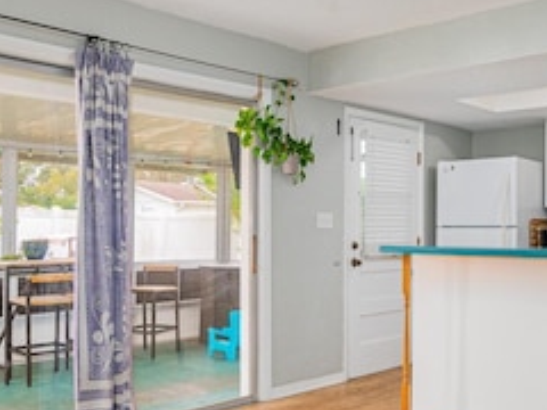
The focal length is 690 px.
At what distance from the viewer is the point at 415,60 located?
4484mm

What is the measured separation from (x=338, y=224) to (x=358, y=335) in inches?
37.1

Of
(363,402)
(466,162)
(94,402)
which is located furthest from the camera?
(466,162)

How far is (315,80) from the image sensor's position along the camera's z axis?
5166 millimetres

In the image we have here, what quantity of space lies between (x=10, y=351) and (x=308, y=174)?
2.31m

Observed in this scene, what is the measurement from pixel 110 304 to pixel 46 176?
766 millimetres

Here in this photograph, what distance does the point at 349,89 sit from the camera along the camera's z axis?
5041mm

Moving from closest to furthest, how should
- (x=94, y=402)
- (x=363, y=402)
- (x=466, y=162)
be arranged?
1. (x=94, y=402)
2. (x=363, y=402)
3. (x=466, y=162)

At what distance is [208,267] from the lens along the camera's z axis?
15.6ft

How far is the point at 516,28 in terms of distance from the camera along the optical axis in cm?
395

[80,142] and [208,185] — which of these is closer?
[80,142]

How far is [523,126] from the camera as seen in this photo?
21.2ft

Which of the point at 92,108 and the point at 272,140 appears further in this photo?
the point at 272,140

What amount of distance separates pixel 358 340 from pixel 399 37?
2.38m

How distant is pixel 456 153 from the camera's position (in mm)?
6627

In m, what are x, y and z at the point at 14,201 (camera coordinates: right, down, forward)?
(-1.33, 0.00, 3.83)

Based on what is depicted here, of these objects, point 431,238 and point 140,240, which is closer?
point 140,240

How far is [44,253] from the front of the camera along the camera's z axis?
3.94 m

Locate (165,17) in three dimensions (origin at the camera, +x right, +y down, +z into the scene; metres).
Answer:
(-0.62, -1.12, 4.37)

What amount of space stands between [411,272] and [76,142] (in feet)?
6.95

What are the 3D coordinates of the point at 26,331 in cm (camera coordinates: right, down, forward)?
(-137, 73, 403)

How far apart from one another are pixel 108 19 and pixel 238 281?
6.13 ft

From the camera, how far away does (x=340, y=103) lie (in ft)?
17.7
